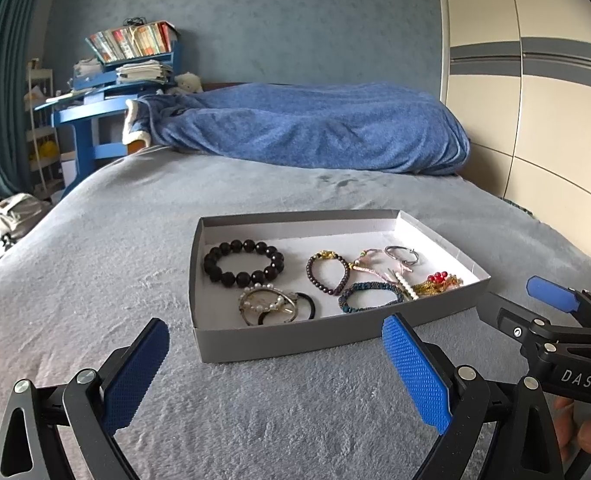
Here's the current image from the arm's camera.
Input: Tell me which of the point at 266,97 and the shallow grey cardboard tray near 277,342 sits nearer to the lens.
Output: The shallow grey cardboard tray near 277,342.
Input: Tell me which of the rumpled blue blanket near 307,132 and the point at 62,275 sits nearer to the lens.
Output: The point at 62,275.
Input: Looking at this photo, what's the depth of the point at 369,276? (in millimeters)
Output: Around 287 millimeters.
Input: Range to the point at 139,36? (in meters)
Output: Around 1.061 meters.
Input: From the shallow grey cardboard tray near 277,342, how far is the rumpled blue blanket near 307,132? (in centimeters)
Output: Around 87.6 centimeters.
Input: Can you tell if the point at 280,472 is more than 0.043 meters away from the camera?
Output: Yes.
